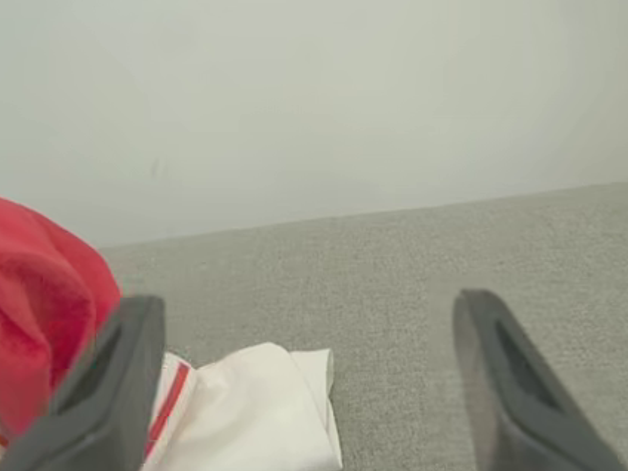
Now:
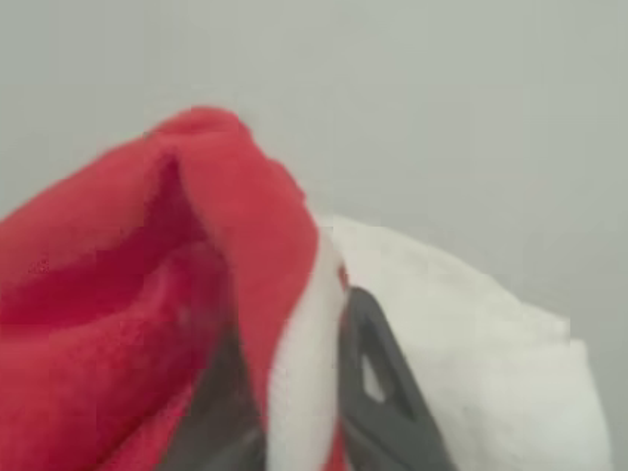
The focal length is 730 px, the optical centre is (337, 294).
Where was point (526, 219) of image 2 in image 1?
[245, 52]
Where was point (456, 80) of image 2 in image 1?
out of view
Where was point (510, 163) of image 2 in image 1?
[222, 19]
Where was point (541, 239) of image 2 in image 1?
[259, 61]
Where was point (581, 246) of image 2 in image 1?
[283, 57]
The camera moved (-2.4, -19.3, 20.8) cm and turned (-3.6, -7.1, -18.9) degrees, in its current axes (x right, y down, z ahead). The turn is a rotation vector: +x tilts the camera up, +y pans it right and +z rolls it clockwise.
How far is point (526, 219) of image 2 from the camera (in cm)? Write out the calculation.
Match in image 1: (245, 52)
Lens distortion: small
Without the rotation = (245, 52) rotated by (3.6, 7.1, 18.9) degrees = (426, -1)
Disparity in y = -1 - 219 = -220 px
Pixels from centre = -1 - 294 = -295 px
Depth = (focal length * move down - pixels from centre * move ahead) / disparity = (730 * (-19.3) - (-295) * 20.8) / (-220) = (-14089 - (-6136)) / (-220) = -7953 / (-220) = 36.1 cm
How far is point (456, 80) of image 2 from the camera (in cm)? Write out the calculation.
Match in image 1: out of view, so can't triangulate
Depth by eye: about 33.6 cm
